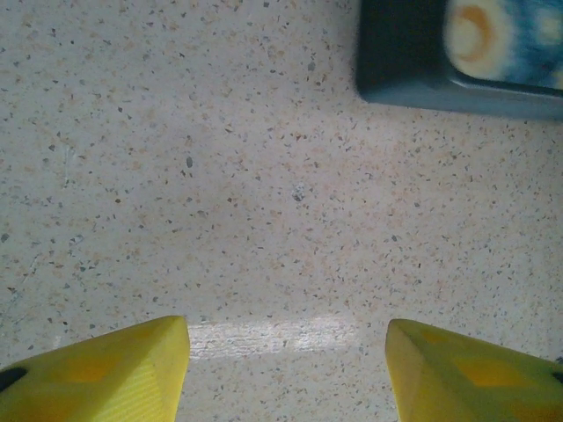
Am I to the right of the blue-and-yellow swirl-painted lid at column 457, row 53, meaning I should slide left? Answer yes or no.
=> No
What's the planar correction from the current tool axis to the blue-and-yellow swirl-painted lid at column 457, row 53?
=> Right: 64 millimetres, then up: 68 millimetres
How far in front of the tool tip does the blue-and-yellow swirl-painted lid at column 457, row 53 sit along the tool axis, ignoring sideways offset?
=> 74 millimetres
